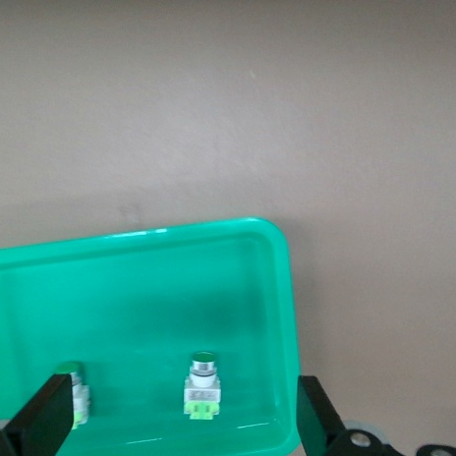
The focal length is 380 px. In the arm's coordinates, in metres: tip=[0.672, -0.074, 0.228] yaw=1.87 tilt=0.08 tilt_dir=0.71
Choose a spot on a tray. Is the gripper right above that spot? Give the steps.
Tray: at (128, 246)
Where the gripper would land: (193, 262)
Offset right in the picture ~ -0.064 m
Offset up in the picture ~ 0.024 m
Picture right, in the arm's axes = (cos(yaw), sin(yaw)) = (cos(1.87), sin(1.87)) = (-0.295, 0.956)
Picture up, in the arm's axes = (-sin(yaw), cos(yaw)) = (-0.956, -0.295)
Move = offset right * picture right + offset up * picture up = -0.064 * (-0.295, 0.956) + 0.024 * (-0.956, -0.295) = (-0.004, -0.068) m
New position = tip + move = (0.672, -0.074) + (-0.004, -0.068) = (0.668, -0.142) m
Length of the move = sqrt((-0.004)**2 + (-0.068)**2) = 0.068 m
Lined up (within 0.02 m)? 0.068 >= 0.02, so no
